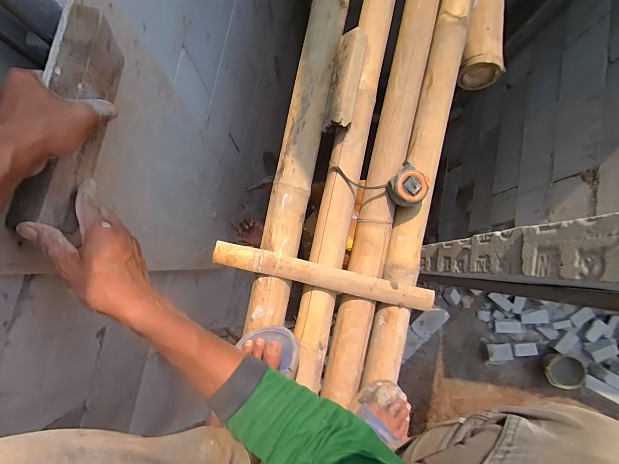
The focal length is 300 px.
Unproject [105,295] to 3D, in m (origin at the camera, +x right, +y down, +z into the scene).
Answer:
(-0.206, 0.064, 0.306)

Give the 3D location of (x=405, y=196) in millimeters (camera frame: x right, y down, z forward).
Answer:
(179, -65, 561)

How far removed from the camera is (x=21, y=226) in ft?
1.003

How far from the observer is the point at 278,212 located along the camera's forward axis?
0.575 m

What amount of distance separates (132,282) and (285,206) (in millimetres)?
306

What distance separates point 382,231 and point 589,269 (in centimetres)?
31.6

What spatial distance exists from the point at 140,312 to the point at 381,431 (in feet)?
1.491

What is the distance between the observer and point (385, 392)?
1.821 ft

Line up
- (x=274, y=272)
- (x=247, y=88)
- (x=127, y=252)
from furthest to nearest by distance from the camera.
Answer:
(x=247, y=88) > (x=274, y=272) > (x=127, y=252)

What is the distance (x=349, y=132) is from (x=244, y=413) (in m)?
0.502

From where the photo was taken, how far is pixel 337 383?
1.906ft

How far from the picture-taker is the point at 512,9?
148.4 cm

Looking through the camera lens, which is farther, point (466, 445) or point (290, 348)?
point (290, 348)

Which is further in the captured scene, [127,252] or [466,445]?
[127,252]

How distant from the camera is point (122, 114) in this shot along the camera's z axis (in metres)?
0.459

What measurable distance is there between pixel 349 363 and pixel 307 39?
645 mm

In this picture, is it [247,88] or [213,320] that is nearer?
[247,88]

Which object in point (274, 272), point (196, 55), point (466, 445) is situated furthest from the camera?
point (196, 55)

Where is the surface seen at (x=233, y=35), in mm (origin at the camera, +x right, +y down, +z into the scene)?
(-219, -566, 871)

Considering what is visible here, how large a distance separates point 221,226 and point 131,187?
0.566 m

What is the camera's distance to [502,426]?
275 millimetres

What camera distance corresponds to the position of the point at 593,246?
0.448 meters

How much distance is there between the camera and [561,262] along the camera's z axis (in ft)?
1.642
